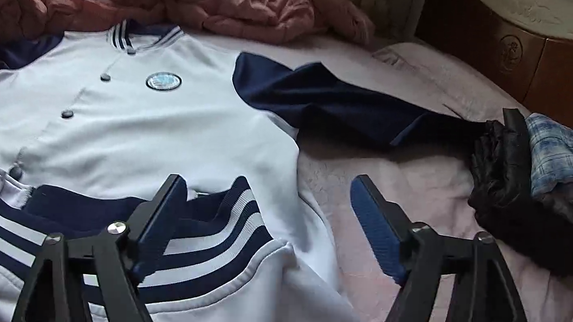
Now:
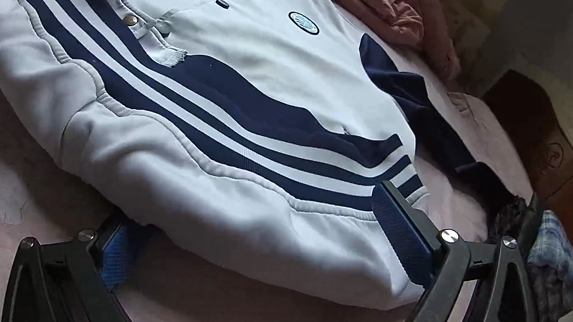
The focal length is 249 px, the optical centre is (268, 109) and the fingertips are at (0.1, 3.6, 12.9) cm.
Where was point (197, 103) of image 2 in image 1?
[33, 240]
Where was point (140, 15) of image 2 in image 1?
out of view
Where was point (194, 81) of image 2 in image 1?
[32, 218]
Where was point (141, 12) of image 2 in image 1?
out of view
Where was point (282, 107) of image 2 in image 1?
[112, 205]
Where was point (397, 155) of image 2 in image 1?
[240, 206]
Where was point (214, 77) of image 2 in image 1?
[47, 206]
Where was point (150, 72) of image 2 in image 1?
[5, 223]
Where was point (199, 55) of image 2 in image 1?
[39, 188]
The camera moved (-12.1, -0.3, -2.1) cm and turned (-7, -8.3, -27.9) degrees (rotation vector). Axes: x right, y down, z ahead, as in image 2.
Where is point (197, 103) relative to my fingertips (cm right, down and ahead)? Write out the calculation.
Match in image 1: (33, 240)
Lens distortion: too large to triangulate
Estimated depth ~ 14.1 cm
Right of the camera ~ -4.2 cm
Down from the camera ~ -0.4 cm
Offset = (right, down, depth) - fingertips = (-4.2, -0.4, 14.1) - (0.1, 3.6, 12.9) = (-4.3, -4.0, 1.2) cm
If I closed now, would that point be between the fingertips? no
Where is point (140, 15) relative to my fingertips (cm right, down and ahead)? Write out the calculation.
Match in image 1: out of view, so can't triangulate
Estimated depth ~ 17.4 cm
Right of the camera ~ -10.5 cm
Down from the camera ~ -7.7 cm
Offset = (right, down, depth) - fingertips = (-10.5, -7.7, 17.4) - (0.1, 3.6, 12.9) = (-10.6, -11.3, 4.5) cm
If I closed now, would that point be between the fingertips? no
